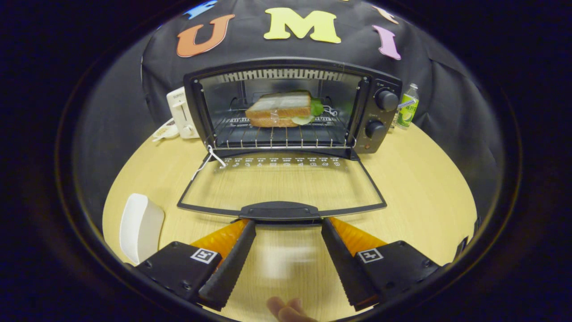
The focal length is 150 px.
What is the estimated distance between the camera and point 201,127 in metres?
0.200

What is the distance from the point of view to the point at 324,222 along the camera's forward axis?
13.7 centimetres

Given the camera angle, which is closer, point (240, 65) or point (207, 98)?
point (240, 65)

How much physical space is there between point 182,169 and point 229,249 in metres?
0.236

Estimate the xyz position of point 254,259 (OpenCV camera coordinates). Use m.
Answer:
(-0.040, 0.121, 0.132)

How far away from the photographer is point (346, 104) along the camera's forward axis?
8.61 inches

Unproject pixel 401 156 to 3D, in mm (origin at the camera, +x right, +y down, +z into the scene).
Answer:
(257, -28, 267)

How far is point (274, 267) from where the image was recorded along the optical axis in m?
0.126

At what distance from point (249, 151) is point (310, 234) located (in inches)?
7.00

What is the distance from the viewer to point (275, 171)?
0.233 meters

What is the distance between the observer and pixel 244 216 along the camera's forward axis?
14.1 centimetres

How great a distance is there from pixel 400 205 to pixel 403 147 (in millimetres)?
208

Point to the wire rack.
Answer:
[277, 134]

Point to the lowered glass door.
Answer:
(281, 185)

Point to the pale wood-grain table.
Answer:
[424, 197]

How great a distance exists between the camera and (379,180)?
0.219 m

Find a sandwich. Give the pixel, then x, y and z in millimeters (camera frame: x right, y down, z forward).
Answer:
[279,109], at (-16, -99, 205)

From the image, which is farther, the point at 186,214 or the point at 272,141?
the point at 272,141

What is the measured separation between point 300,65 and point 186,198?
0.263m

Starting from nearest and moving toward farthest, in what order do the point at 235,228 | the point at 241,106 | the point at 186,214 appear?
the point at 235,228
the point at 186,214
the point at 241,106

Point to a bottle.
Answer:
[409,109]

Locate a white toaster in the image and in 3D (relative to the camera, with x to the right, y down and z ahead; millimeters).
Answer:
(180, 112), at (-252, -145, 245)

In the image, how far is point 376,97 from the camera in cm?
16.6
